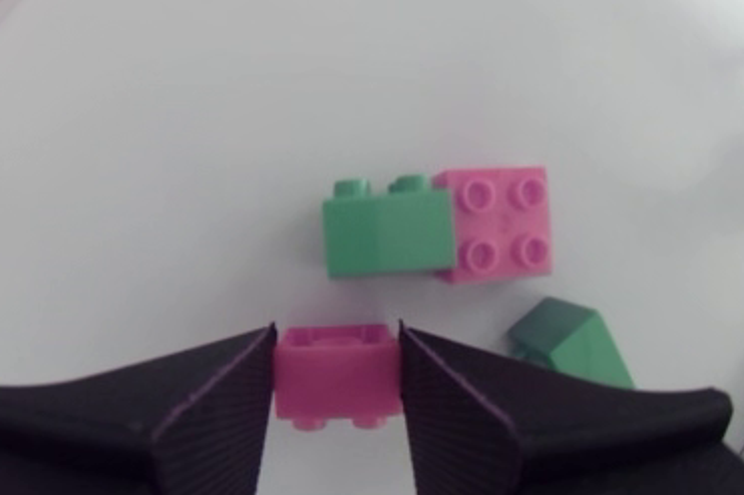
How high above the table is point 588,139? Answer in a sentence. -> Its height is 0.0 centimeters.
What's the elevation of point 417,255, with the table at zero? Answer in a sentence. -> It's 3.1 centimeters up.
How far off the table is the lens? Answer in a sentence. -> The camera is at 13.8 centimeters.
